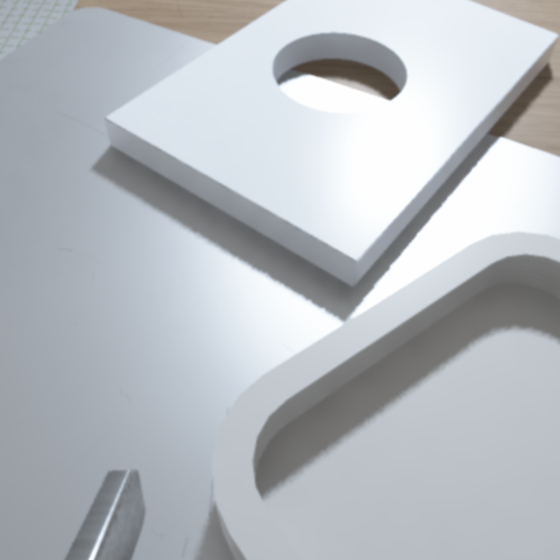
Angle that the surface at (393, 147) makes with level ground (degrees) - 0°
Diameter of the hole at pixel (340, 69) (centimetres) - 5 centimetres
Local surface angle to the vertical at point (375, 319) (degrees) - 90°
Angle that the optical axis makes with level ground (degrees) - 52°
